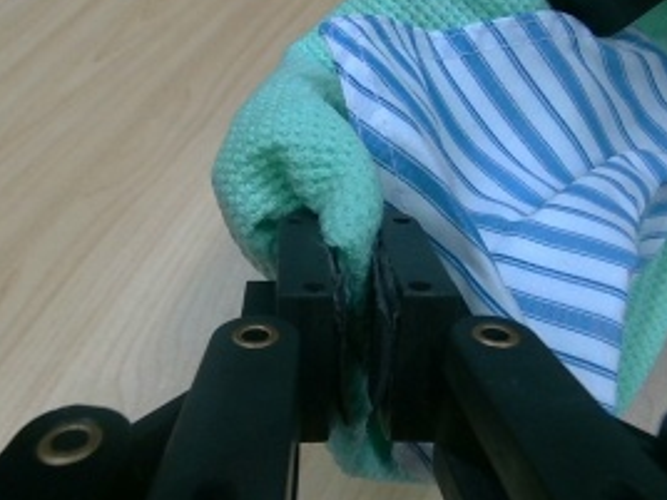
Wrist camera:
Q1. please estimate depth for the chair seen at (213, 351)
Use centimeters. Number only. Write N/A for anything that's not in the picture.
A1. N/A

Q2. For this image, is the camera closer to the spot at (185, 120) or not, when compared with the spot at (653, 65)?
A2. no

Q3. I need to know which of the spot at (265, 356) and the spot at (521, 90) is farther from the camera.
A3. spot at (521, 90)

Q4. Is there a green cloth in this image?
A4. yes

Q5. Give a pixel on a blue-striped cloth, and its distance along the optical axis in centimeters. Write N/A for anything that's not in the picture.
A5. (538, 175), 12.6 cm

